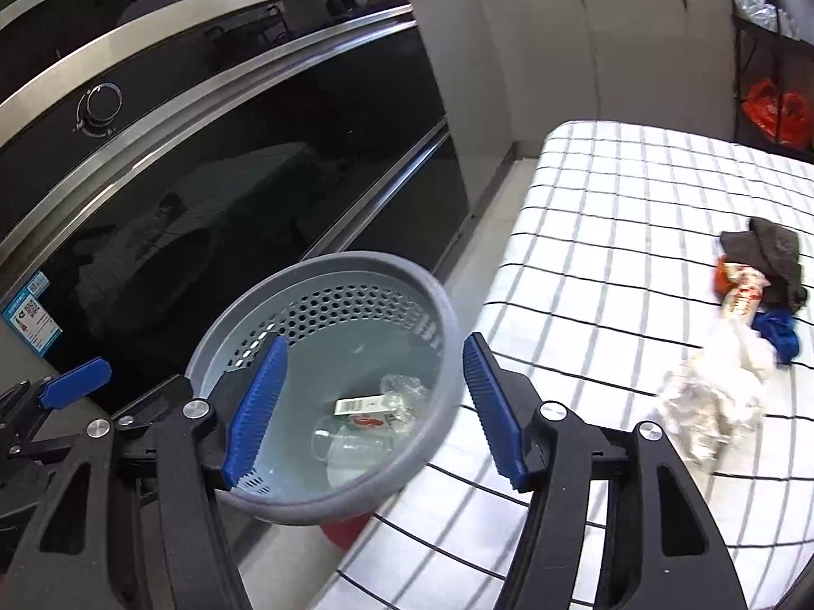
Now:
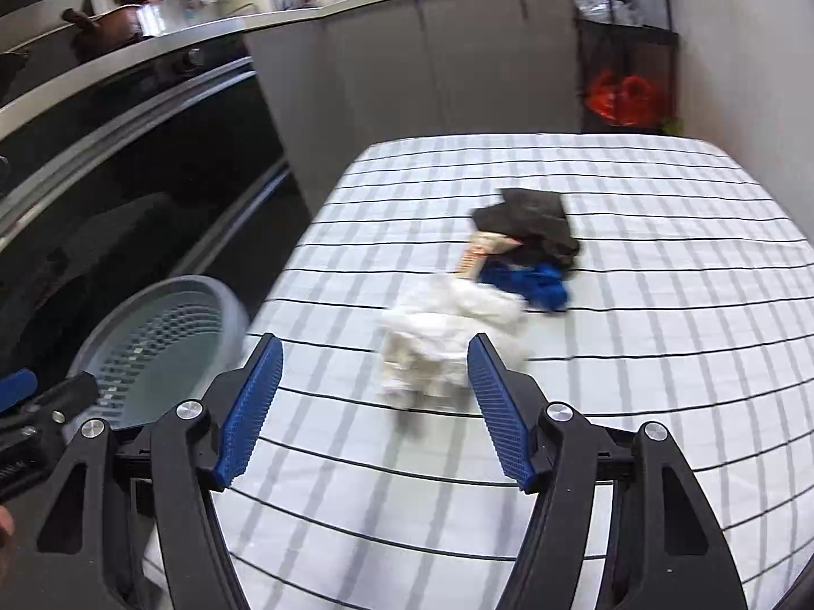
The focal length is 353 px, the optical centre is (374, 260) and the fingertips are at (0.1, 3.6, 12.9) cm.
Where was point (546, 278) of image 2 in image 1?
[785, 327]
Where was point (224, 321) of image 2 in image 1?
[442, 322]
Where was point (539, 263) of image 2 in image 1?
[778, 308]
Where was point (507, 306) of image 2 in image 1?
[770, 359]
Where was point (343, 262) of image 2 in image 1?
[575, 265]
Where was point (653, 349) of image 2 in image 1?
out of view
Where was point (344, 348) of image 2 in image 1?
[600, 382]
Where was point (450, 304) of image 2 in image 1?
[737, 354]
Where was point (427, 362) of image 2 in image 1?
[726, 425]
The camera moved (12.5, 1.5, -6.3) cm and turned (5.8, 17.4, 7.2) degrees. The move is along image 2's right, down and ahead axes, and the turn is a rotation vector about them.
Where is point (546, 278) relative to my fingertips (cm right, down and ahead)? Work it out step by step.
Match in image 1: (785, 327)
Lens distortion: too large to triangulate
Depth by eye ≈ 25.7 cm
Right of the camera ≈ 13.6 cm
Down from the camera ≈ 1.5 cm
Offset = (right, down, depth) − fingertips = (13.6, 1.5, 25.7) − (0.1, 3.6, 12.9) = (13.5, -2.1, 12.8) cm
Between the fingers? no
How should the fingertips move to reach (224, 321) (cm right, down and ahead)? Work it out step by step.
Match in image 1: (442, 322)
Lens distortion: too large to triangulate
Depth by eye ≈ 31.0 cm
Right of the camera ≈ -14.3 cm
Down from the camera ≈ 5.9 cm
Offset = (right, down, depth) − fingertips = (-14.3, 5.9, 31.0) − (0.1, 3.6, 12.9) = (-14.4, 2.3, 18.1) cm
Between the fingers? no
